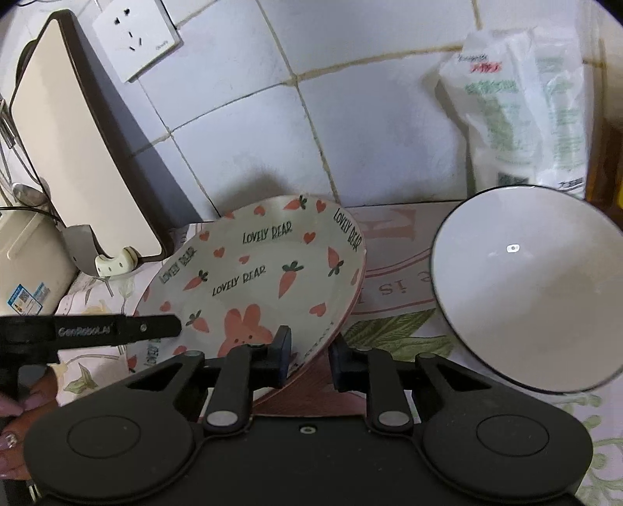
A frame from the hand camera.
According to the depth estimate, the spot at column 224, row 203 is 0.325m from the camera.
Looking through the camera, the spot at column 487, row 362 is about 0.085m away.
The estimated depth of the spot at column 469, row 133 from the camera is 0.183m.
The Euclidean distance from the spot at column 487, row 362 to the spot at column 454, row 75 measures 0.163m.
